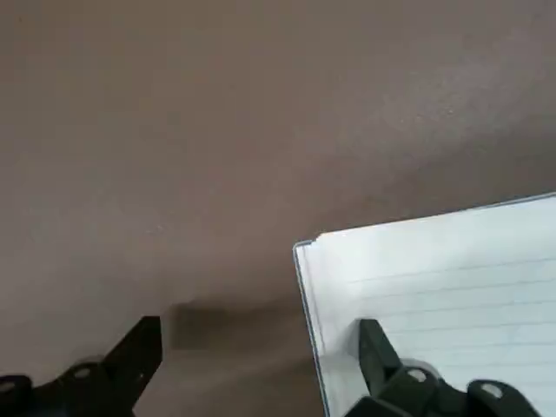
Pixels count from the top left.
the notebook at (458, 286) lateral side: Right
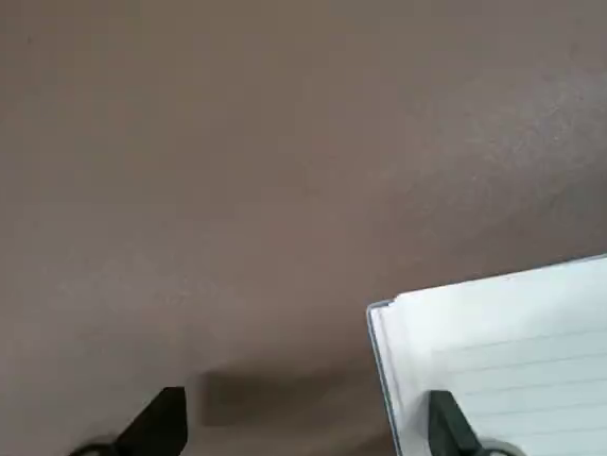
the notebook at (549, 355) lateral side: Right
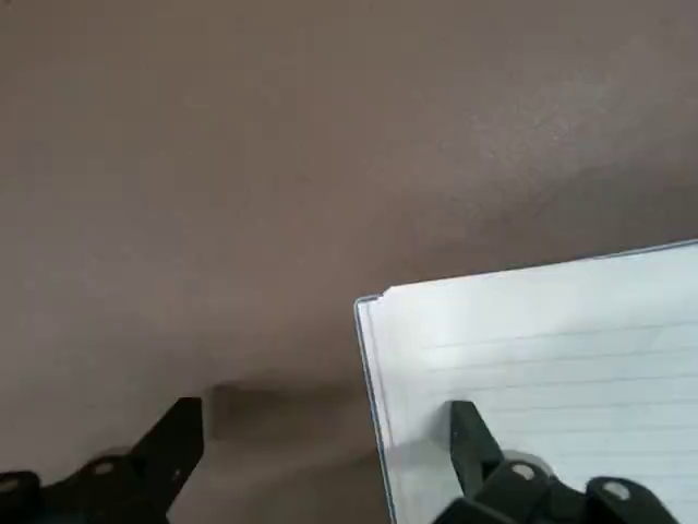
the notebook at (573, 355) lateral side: Right
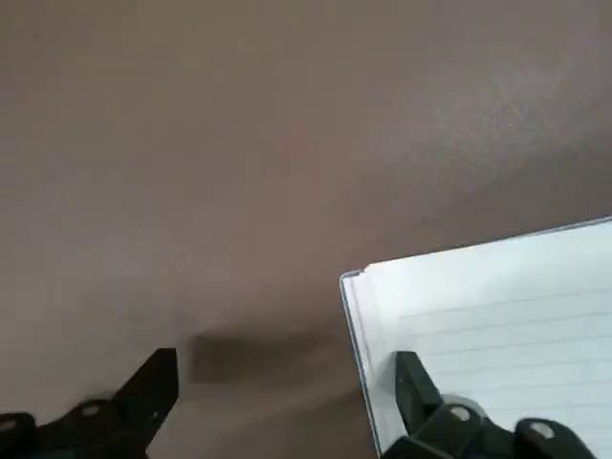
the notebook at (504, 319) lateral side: Right
